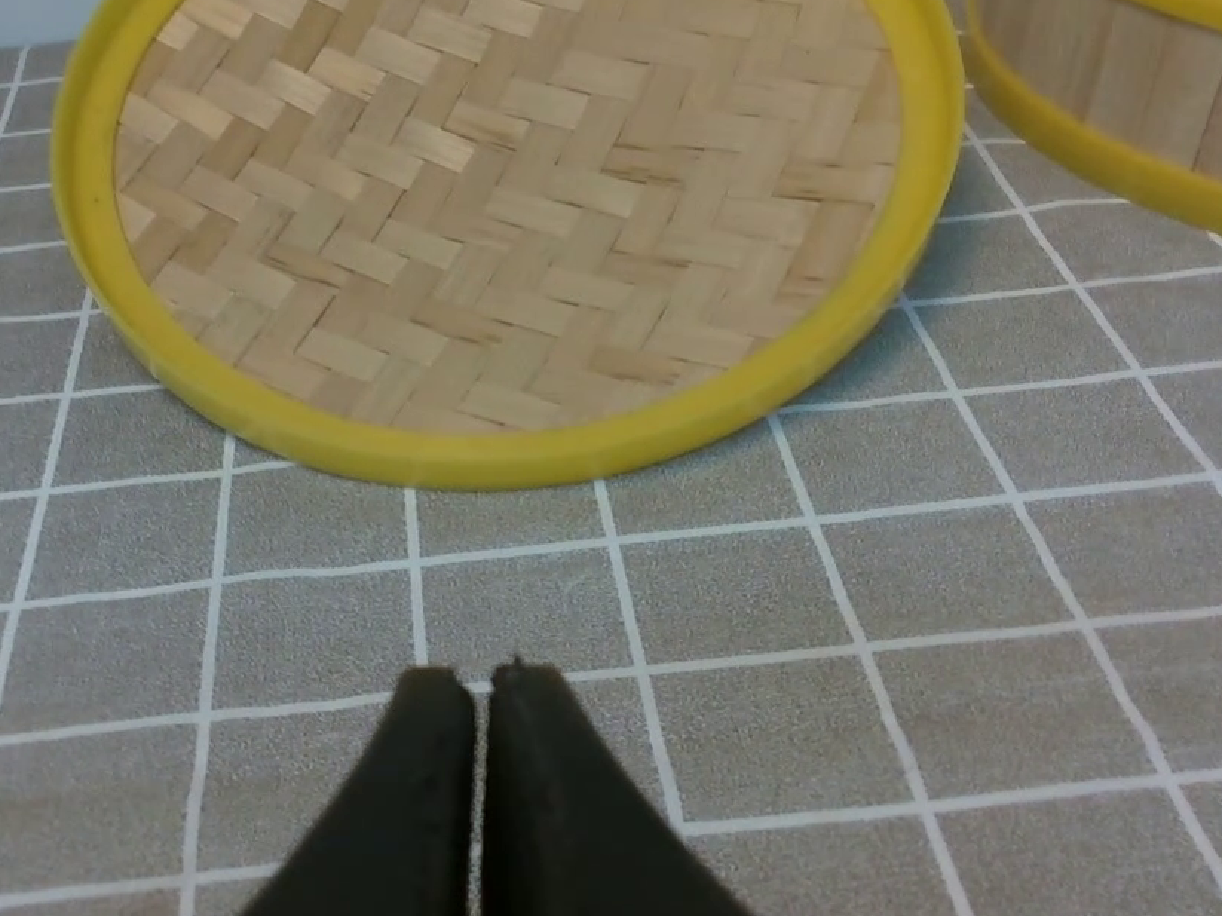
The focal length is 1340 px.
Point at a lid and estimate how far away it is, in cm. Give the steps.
Location: (520, 175)
Opposite edges: (54, 184), (948, 184)
Span in the image = 948 - 54 = 894 px
True span ≈ 24.6 cm
Depth = focal length * true span / span in the image = 1340 * 24.6 / 894 = 36.9 cm
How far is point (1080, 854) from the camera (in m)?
0.248
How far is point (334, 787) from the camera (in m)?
0.269
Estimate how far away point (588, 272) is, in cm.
37.0
